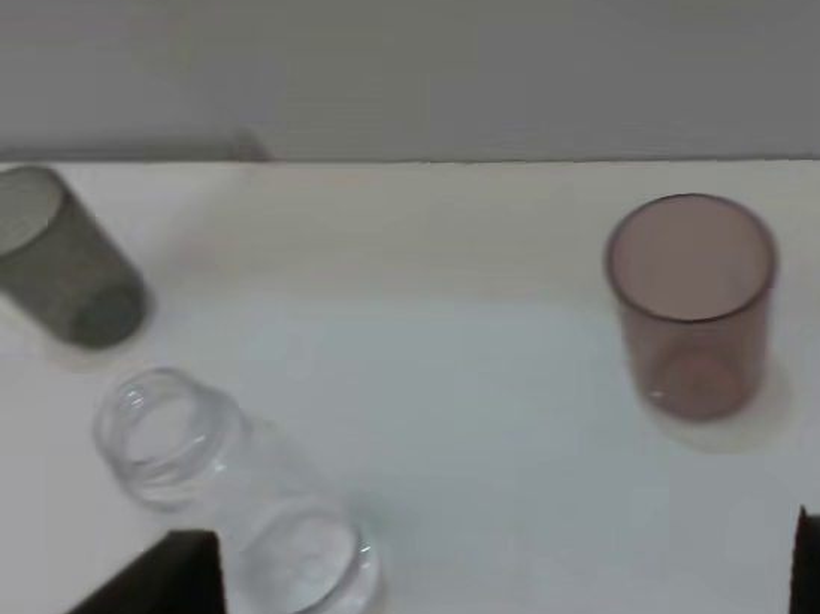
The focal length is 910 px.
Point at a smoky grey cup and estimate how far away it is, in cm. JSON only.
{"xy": [67, 263], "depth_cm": 50.4}
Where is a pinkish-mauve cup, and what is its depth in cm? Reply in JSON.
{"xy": [690, 308], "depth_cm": 45.2}
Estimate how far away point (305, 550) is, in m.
0.437
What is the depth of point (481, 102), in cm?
56.7
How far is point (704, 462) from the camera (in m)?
0.444
